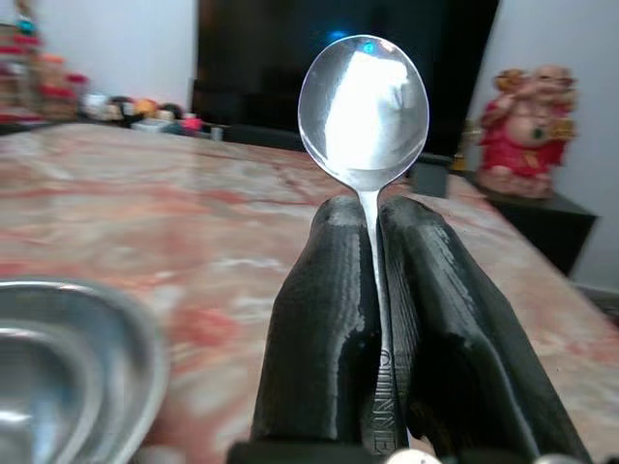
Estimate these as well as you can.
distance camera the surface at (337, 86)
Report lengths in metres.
The camera is 0.121 m from the surface at (337, 86).

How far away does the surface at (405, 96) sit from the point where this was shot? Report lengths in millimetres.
Roughly 119 mm.

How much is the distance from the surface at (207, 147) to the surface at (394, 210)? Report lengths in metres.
It comes to 0.767 m.

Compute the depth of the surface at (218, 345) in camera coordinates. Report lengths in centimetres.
I'd say 26.3 cm.

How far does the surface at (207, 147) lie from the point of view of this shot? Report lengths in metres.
Around 0.802 m.

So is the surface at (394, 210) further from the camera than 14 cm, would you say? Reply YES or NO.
NO

